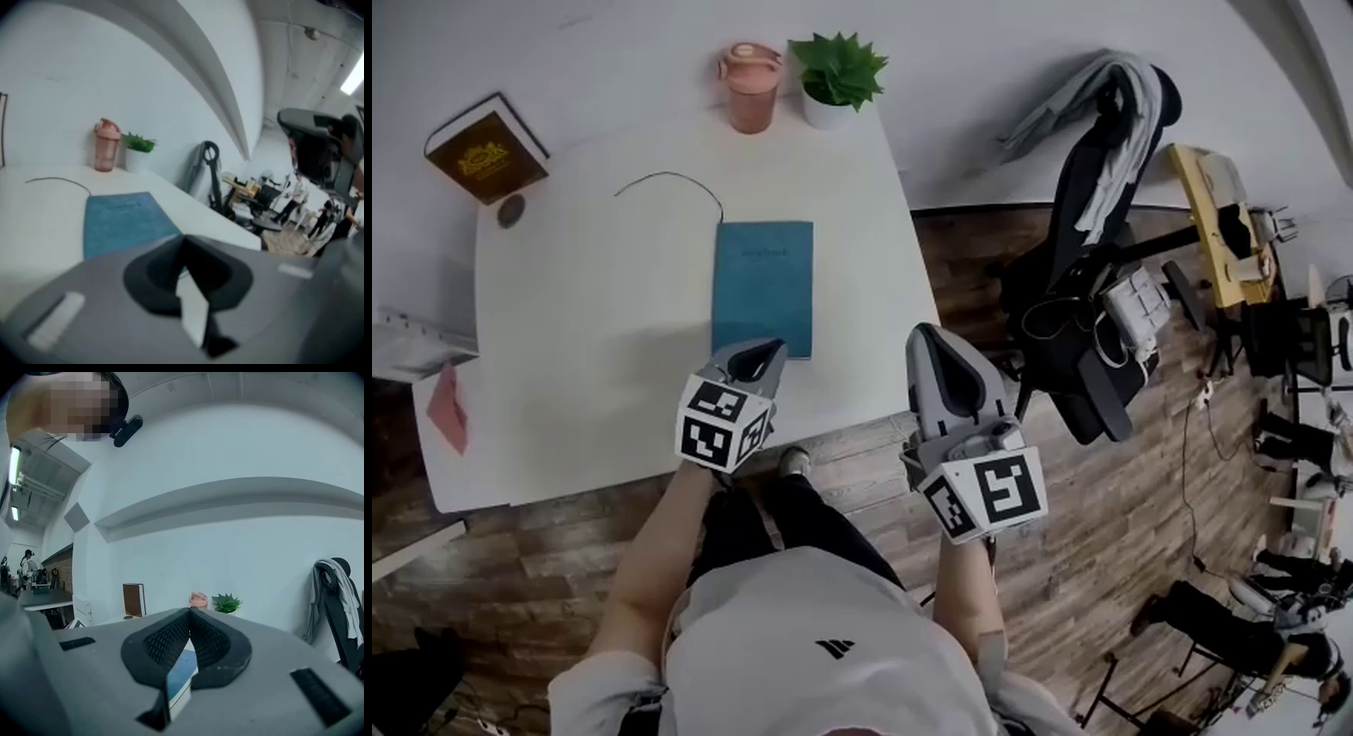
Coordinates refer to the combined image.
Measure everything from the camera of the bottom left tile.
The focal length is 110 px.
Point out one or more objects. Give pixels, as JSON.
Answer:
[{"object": "notebook", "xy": [180, 674]}]

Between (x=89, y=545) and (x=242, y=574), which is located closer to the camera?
(x=242, y=574)

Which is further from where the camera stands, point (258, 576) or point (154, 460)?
point (154, 460)

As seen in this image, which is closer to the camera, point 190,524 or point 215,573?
point 215,573

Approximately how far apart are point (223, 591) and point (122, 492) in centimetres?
91.2

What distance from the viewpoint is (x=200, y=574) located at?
58.0 centimetres

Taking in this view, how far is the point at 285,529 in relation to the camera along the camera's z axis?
17.12 inches

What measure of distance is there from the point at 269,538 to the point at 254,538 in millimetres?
82

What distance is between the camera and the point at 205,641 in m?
0.073

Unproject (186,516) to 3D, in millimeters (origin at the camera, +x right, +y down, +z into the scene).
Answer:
(27, -235, 640)

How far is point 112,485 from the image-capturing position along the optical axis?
72.0 cm

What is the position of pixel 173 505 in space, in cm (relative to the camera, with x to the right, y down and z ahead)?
(-5.9, -30.8, 64.5)

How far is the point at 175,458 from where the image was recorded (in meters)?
0.537

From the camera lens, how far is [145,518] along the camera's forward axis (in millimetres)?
748

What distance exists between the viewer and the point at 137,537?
0.755 m

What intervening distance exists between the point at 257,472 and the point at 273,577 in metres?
0.538

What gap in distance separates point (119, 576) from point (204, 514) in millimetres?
771

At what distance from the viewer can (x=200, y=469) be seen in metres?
0.470
